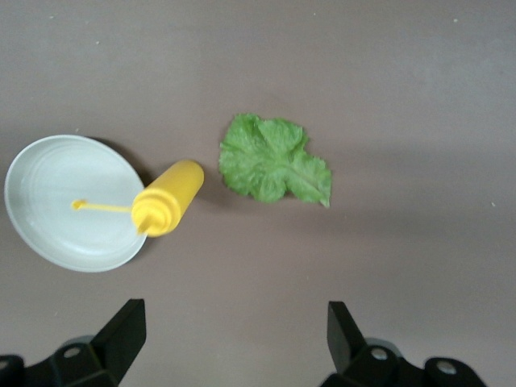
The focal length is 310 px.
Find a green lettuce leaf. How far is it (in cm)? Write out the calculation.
Pixel: (266, 163)
Opposite edges: (220, 155), (325, 163)
Size in pixels = √((325 - 220)² + (163 - 155)²) = 105 px
Actual size ≈ 13.9 cm
Distance from the camera = focal length × actual size / size in pixels = 310 × 13.9 / 105 = 41.0 cm
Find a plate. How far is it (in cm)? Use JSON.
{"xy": [61, 169], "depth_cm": 42.5}
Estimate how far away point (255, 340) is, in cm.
51.9
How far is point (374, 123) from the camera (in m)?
0.41
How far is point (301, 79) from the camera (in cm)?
39.0
